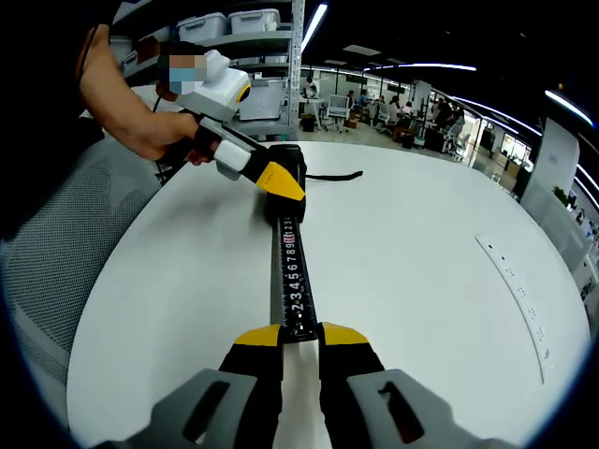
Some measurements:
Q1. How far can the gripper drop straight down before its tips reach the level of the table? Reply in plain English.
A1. I'd estimate 2.7 cm.

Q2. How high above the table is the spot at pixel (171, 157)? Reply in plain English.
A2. Its height is 9.6 cm.

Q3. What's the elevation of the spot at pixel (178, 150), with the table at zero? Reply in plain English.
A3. Its height is 10.2 cm.

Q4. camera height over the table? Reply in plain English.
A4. The camera is at 15.5 cm.

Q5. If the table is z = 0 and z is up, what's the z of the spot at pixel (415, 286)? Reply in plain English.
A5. It's 0.0 cm up.

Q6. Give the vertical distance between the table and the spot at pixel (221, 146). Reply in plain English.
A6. Its height is 10.5 cm.

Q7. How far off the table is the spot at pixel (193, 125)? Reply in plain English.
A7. It's 13.0 cm up.

